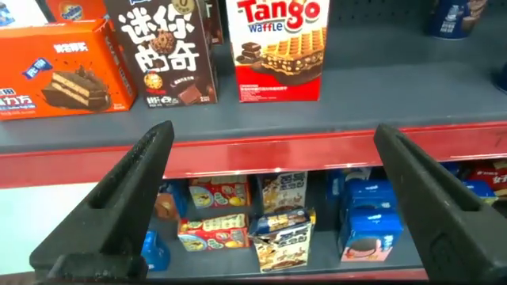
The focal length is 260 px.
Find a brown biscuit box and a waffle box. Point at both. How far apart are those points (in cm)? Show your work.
Brown biscuit box: at (163, 51), depth: about 27.7 cm
Waffle box: at (279, 47), depth: about 27.8 cm
Gap across the image: about 12.3 cm
Depth gap = 27.8 - 27.7 = 0.1 cm
Straight-line distance = sqrt(gap across the image^2 + depth gap^2) = sqrt(12.3^2 + 0.1^2) = 12.3 cm
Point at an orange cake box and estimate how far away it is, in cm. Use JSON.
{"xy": [55, 67], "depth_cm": 28.7}
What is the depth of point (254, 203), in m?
0.643
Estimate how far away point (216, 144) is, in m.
0.281
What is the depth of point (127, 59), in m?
0.285
